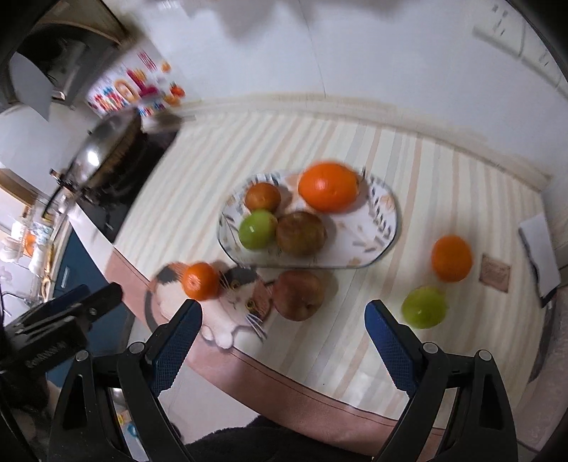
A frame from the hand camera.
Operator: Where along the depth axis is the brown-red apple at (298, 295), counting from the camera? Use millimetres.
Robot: roughly 248 mm
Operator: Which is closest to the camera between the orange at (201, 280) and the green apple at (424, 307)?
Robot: the green apple
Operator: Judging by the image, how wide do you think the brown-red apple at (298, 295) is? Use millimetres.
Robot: roughly 63 mm
